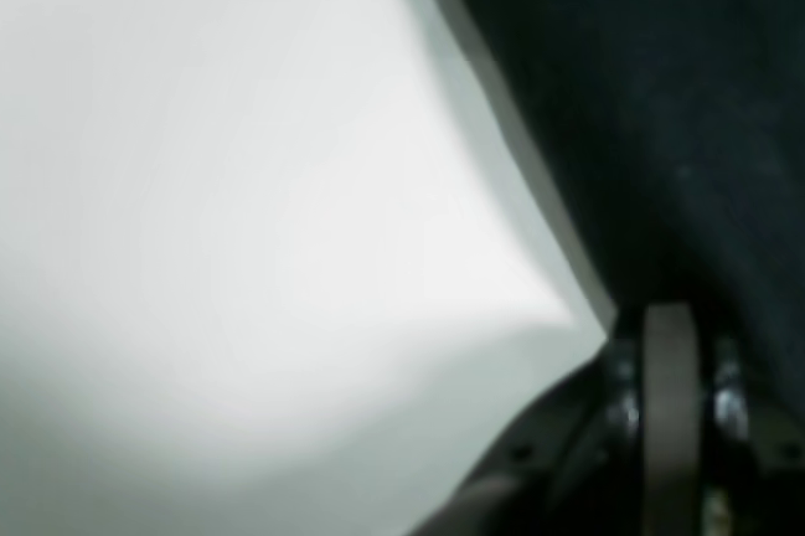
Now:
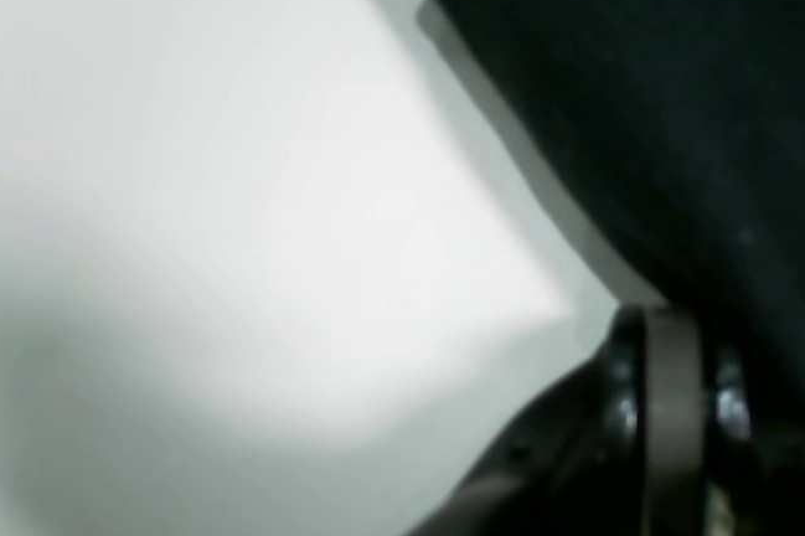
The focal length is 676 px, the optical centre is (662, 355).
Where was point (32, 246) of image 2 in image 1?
[107, 210]
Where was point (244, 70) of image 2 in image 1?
[314, 70]
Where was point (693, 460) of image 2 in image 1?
on the gripper
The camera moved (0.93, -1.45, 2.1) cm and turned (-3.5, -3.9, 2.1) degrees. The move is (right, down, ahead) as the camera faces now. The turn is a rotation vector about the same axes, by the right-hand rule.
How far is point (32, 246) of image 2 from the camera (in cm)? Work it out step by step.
Same point in image 1: (107, 210)
Lens distortion: too large to triangulate
Depth: about 12.2 cm
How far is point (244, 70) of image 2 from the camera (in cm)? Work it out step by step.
Same point in image 1: (314, 70)
Lens distortion: small
Without the rotation = (314, 70) rotated by (3.5, 3.9, -2.1) degrees = (351, 43)
Parallax in x = 351 - 244 = 107 px
Pixels from centre = 351 - 662 = -311 px
Depth = (focal length * move right - pixels from centre * move ahead) / parallax = (676 * 0.93 - (-311) * 2.1) / 107 = (628.68 - (-653.1)) / 107 = 1281.78 / 107 = 12.0 cm
